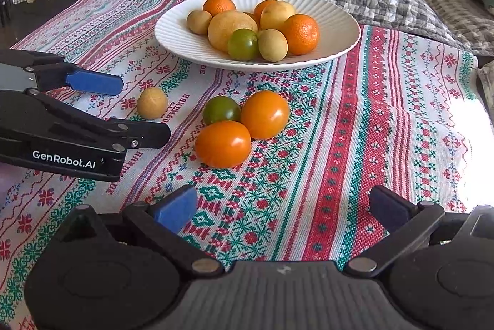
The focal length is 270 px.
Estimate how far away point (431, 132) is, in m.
0.19
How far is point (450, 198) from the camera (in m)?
0.15
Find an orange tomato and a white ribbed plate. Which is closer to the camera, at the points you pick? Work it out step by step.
Orange tomato: at (264, 114), depth ≈ 17.8 cm
White ribbed plate: at (339, 32), depth ≈ 26.1 cm
Comparison: 17.8 < 26.1
Closer to the camera: orange tomato
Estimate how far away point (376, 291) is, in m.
0.05
